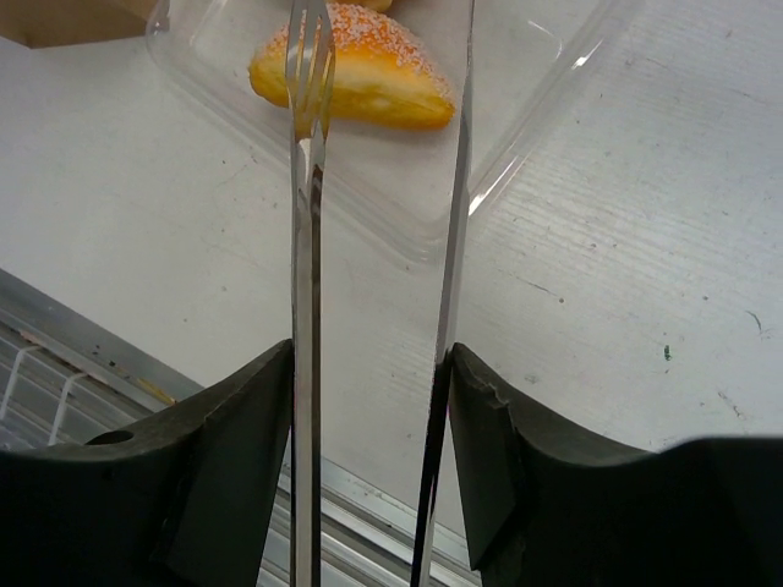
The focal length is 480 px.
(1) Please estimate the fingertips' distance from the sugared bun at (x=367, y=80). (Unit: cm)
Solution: 14.8 cm from the fingertips.
